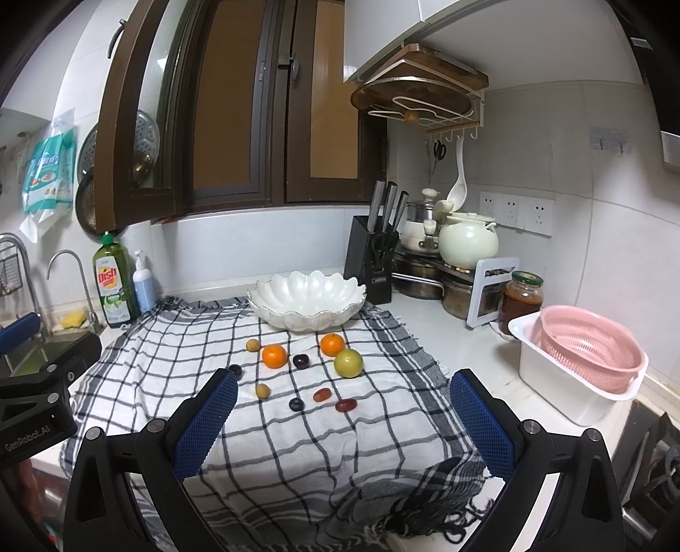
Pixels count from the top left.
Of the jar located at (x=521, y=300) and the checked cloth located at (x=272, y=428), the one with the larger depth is the jar.
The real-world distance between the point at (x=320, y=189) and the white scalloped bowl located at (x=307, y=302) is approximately 37.4 cm.
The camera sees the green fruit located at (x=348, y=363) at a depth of 40.7 cm.
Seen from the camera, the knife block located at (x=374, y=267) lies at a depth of 68.4 cm.
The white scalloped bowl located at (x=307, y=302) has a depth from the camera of 70.3 cm.
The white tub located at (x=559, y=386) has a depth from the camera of 28.8 cm.
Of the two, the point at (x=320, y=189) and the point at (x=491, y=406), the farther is the point at (x=320, y=189).
